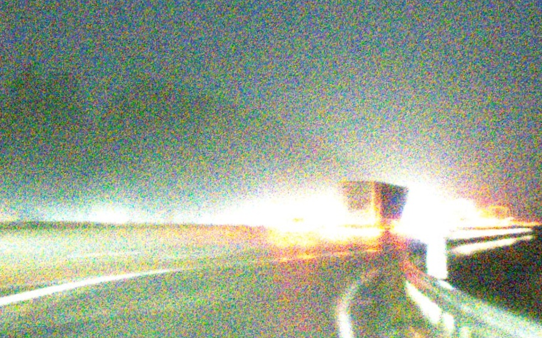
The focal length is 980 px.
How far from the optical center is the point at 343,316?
50.9ft

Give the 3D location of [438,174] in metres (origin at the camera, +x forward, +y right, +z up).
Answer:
(13.43, 2.23, -0.08)

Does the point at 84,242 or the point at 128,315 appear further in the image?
the point at 84,242

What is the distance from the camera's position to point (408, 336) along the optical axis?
42.7ft

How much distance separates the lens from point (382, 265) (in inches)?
530

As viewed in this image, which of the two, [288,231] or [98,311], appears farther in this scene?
[288,231]

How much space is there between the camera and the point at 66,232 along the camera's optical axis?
148 ft

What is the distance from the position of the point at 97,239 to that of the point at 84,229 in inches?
67.6

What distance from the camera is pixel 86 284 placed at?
19772 millimetres

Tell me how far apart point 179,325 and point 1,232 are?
2873 cm

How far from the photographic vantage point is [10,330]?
1187cm

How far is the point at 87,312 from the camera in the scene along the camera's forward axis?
1421 centimetres

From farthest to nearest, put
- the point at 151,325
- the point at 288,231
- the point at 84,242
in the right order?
the point at 288,231 → the point at 84,242 → the point at 151,325

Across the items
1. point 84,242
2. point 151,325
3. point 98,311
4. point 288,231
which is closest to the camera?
point 151,325

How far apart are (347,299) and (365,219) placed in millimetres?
48251

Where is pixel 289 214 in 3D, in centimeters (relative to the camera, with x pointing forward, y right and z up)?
(6672, 123, -299)

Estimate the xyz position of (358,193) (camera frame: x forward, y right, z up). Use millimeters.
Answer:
(67200, 5876, -1569)

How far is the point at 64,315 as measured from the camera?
13.8 meters

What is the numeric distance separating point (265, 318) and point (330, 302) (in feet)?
11.8

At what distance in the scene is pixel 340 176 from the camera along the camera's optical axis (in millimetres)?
67561

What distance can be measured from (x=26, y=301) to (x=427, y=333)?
7279 millimetres

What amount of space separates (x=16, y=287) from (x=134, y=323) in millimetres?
6372
